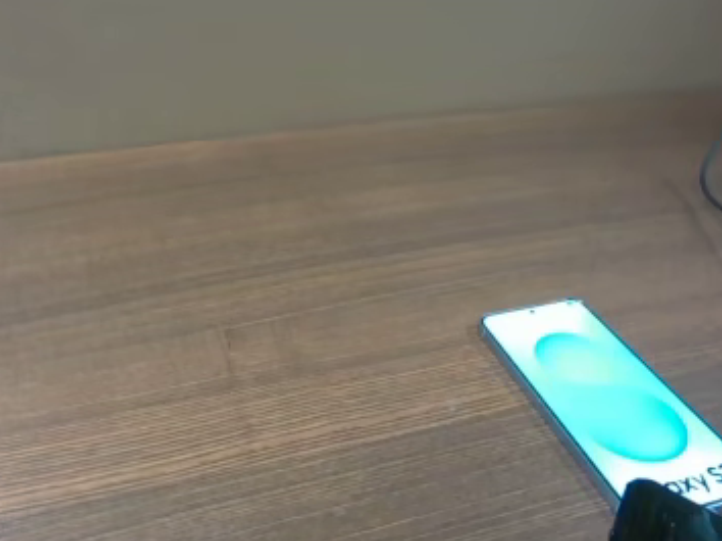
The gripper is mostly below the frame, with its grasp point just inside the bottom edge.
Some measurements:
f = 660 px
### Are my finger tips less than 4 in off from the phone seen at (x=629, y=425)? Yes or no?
no

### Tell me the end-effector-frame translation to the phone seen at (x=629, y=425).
right 6.4 in; down 5.2 in; forward 7.3 in

